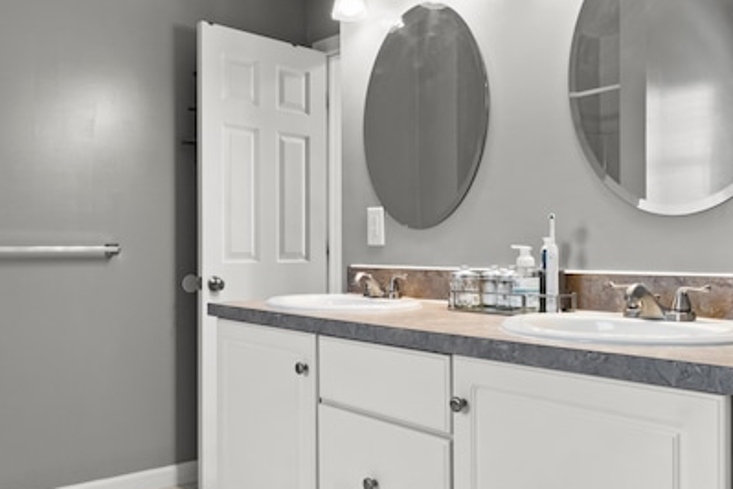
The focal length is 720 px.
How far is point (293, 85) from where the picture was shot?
3310 mm

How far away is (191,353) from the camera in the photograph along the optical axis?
3.22 m

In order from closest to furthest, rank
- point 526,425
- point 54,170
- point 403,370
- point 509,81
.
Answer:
point 526,425 → point 403,370 → point 509,81 → point 54,170

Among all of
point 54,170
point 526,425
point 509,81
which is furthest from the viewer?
point 54,170

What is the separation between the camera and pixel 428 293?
2.27 meters

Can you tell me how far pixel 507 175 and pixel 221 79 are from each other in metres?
1.49

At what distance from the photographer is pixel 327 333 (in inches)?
67.1

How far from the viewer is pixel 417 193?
2.32 meters

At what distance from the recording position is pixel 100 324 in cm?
294

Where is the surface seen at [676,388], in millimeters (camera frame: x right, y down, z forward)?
(456, 211, 1066)

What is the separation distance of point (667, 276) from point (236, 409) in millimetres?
1196

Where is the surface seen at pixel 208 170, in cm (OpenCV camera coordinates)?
(-65, -31, 297)

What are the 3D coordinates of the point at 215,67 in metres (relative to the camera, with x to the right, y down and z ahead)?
(-0.63, -0.74, 3.00)

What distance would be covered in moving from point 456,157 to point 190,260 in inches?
58.3

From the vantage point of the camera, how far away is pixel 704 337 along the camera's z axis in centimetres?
118

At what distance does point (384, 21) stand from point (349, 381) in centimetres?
133

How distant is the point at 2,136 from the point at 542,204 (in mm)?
1995

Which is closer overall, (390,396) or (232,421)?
(390,396)

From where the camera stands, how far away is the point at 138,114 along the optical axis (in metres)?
3.02

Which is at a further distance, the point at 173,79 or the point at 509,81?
the point at 173,79

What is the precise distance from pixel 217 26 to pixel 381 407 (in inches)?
80.0

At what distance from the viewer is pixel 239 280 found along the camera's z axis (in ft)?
10.1

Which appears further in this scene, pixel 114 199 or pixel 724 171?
pixel 114 199
